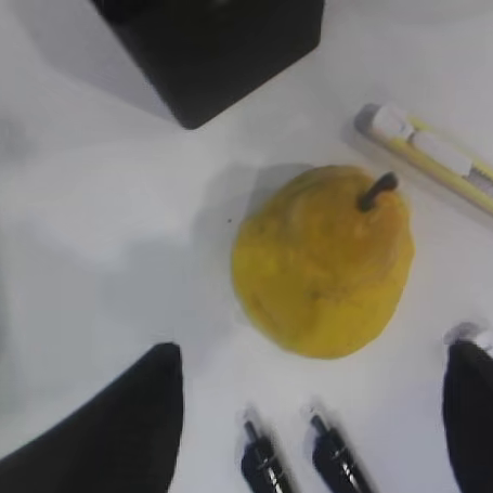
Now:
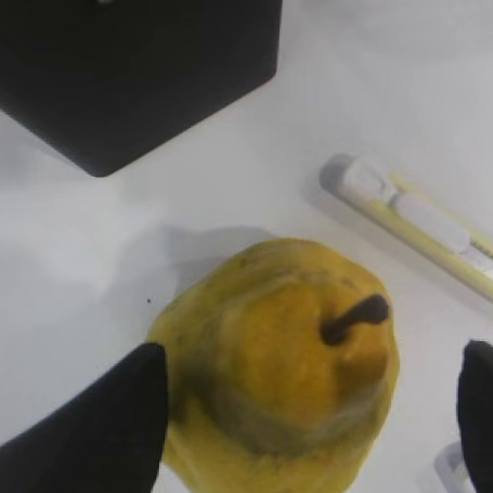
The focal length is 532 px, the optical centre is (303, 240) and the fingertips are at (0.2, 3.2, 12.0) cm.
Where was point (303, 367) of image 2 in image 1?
[346, 226]
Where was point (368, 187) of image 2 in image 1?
[392, 128]
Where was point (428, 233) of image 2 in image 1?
[438, 162]
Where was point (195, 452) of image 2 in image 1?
[273, 297]
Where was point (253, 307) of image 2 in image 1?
[310, 196]
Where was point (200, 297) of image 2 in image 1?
[272, 202]
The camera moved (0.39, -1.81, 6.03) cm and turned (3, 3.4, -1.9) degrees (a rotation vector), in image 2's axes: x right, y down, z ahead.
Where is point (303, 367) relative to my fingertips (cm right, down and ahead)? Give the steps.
Match in image 1: (346, 226)
Lens distortion: small
Without the rotation = (346, 226) rotated by (-3, -3.4, 1.9) degrees = (314, 255)
Disparity in y = 255 - 367 = -112 px
Pixels from centre = 255 - 240 = 15 px
Depth = (focal length * move down - pixels from centre * move ahead) / disparity = (532 * (-1.81) - 15 * 6.03) / (-112) = (-962.92 - 90.45) / (-112) = -1053.37 / (-112) = 9.4 cm
Right of the camera = (x - centre x) * depth / focal length = (303 - 303) * 9.4 / 532 = 0.0 cm
Down from the camera = (y - centre y) * depth / focal length = (367 - 240) * 9.4 / 532 = 2.2 cm
From the fingertips = (right, down, depth) - fingertips = (0.0, 2.2, 9.4) - (0.2, 3.2, 12.0) = (-0.2, -1.0, -2.6) cm
Between the fingers? no
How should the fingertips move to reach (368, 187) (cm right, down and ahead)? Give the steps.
Match in image 1: (392, 128)
Lens distortion: small
Without the rotation = (392, 128) rotated by (-3, -3.4, 1.9) degrees = (362, 160)
Disparity in y = 160 - 187 = -27 px
Pixels from centre = 160 - 240 = -80 px
Depth = (focal length * move down - pixels from centre * move ahead) / disparity = (532 * (-1.81) - (-80) * 6.03) / (-27) = (-962.92 - (-482.4)) / (-27) = -480.52 / (-27) = 17.8 cm
Right of the camera = (x - centre x) * depth / focal length = (368 - 303) * 17.8 / 532 = 2.2 cm
Down from the camera = (y - centre y) * depth / focal length = (187 - 240) * 17.8 / 532 = -1.8 cm
From the fingertips = (right, down, depth) - fingertips = (2.2, -1.8, 17.8) - (0.2, 3.2, 12.0) = (2.0, -5.0, 5.8) cm
Between the fingers? no
